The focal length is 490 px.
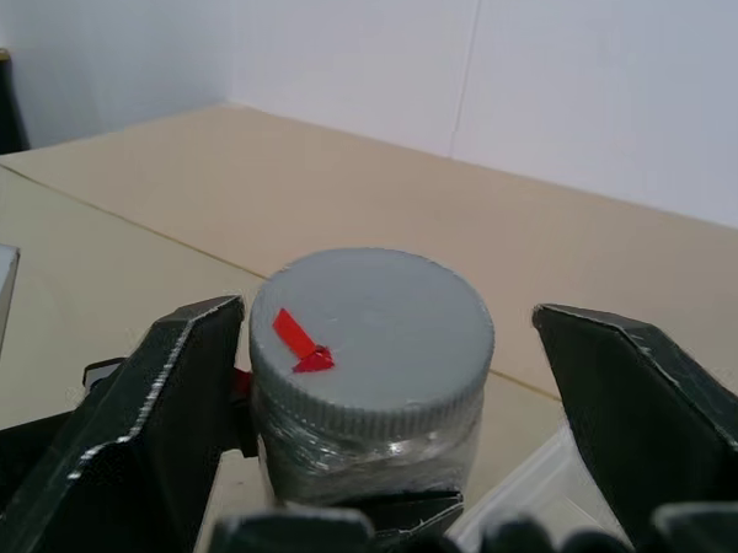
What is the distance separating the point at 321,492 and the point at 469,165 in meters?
0.648

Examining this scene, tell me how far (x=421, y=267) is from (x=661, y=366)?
0.046m

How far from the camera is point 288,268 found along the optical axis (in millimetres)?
91

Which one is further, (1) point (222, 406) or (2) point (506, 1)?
(2) point (506, 1)

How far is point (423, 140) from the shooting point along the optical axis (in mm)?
697

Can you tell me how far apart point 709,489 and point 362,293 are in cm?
5.6

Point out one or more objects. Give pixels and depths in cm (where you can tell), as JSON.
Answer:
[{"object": "grey lid", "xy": [373, 325], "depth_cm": 8.2}, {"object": "clear box", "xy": [528, 490]}]

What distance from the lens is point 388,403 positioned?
0.069 metres

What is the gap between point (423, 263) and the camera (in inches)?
4.02

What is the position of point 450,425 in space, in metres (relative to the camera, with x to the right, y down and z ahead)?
(0.013, 0.024, 0.080)

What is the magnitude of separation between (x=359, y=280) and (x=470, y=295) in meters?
0.024

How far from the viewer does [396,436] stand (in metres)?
0.073

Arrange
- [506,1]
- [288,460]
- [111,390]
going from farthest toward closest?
[506,1] > [288,460] > [111,390]

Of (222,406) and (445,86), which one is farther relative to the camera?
(445,86)

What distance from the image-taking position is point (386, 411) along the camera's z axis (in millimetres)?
68

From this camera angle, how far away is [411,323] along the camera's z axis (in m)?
0.087

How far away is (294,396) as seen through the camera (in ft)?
0.235

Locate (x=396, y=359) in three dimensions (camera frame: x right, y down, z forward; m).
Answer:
(0.004, 0.013, 0.079)
